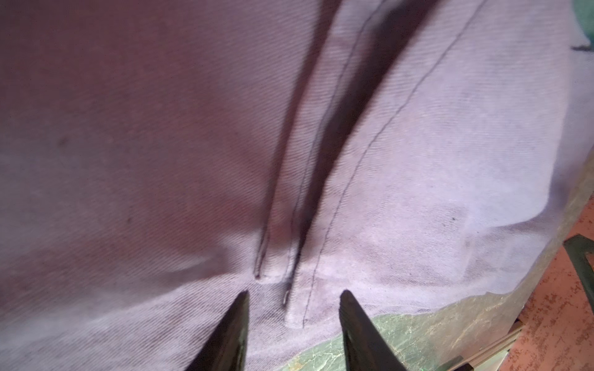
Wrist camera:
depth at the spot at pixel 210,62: 3 in
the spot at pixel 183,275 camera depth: 4 in
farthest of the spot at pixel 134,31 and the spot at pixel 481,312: the spot at pixel 481,312
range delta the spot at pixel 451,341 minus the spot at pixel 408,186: 8 in
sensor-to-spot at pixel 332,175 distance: 4 in
